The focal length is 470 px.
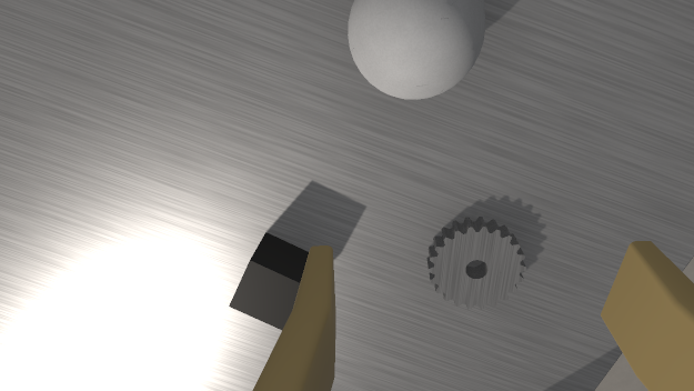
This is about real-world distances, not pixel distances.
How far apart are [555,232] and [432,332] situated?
0.097 metres

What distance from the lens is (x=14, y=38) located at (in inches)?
9.98

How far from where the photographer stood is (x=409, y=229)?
0.273 metres

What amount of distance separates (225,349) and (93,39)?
8.08 inches

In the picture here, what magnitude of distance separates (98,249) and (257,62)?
160 millimetres

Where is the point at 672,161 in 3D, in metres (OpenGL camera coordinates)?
(0.168, 0.017, -0.245)

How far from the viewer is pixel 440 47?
181 millimetres

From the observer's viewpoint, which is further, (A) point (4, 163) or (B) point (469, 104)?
(A) point (4, 163)

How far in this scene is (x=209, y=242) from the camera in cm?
29.0

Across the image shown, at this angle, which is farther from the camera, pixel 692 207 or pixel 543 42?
pixel 692 207

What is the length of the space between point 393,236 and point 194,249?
12.3 centimetres

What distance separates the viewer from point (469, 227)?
0.255 m

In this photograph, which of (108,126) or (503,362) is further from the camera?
(503,362)

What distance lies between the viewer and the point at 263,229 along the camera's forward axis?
282 millimetres

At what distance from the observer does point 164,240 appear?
29.2 cm

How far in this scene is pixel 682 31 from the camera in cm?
22.2

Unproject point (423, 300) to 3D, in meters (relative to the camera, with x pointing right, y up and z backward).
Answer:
(0.047, -0.064, -0.290)
